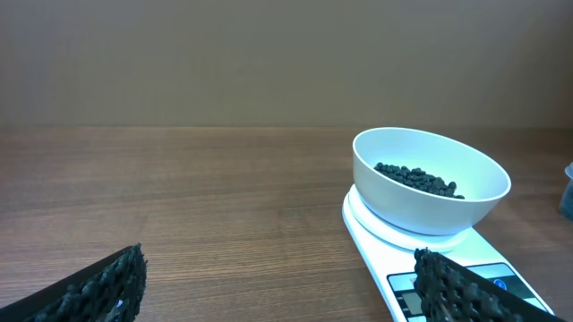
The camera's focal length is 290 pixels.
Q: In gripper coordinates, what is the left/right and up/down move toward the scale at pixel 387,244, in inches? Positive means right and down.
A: (4.2, 5.7)
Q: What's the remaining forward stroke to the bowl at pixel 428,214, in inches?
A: 6.0
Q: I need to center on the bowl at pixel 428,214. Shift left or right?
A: right
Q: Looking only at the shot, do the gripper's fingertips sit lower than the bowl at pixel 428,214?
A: yes
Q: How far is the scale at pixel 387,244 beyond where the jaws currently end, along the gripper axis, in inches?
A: 6.7
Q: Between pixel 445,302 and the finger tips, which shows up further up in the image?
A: the finger tips
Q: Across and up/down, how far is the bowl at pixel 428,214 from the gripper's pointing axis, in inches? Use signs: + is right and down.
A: (5.2, 3.6)
